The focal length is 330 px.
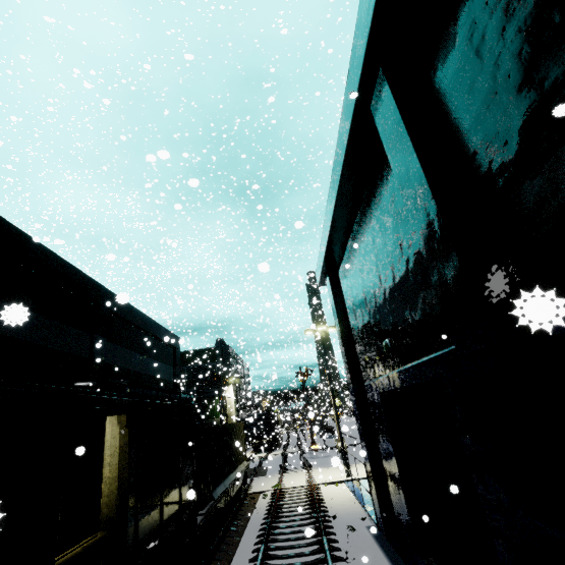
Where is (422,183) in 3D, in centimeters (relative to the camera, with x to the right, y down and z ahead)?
(222, -158, 526)

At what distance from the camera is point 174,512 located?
27.0 feet

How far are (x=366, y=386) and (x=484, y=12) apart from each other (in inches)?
464

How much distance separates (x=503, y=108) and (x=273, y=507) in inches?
699

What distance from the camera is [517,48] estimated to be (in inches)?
147

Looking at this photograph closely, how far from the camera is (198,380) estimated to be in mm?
26918

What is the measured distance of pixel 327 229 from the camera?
11.9 metres

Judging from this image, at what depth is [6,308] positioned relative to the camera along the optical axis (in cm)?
215

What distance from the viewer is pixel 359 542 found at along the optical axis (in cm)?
1165

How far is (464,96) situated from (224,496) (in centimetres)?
1679

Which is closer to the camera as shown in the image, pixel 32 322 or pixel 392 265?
pixel 392 265

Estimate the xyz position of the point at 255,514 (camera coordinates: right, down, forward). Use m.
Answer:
(-1.39, 11.49, 16.39)

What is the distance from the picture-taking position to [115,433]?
10605mm

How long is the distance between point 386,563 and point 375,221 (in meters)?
9.95

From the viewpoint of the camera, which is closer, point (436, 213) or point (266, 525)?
point (436, 213)

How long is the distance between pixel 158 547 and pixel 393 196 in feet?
30.9

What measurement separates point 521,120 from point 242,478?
2200cm

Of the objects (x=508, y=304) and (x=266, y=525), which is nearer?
(x=508, y=304)

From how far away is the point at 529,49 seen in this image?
3.58 metres

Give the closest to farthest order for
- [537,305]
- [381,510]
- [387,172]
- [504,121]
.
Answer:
1. [537,305]
2. [504,121]
3. [387,172]
4. [381,510]

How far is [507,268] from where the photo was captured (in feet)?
14.6

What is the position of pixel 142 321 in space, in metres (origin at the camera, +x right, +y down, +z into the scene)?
(-8.47, 2.31, 19.24)

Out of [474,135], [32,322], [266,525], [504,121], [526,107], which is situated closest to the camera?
[526,107]
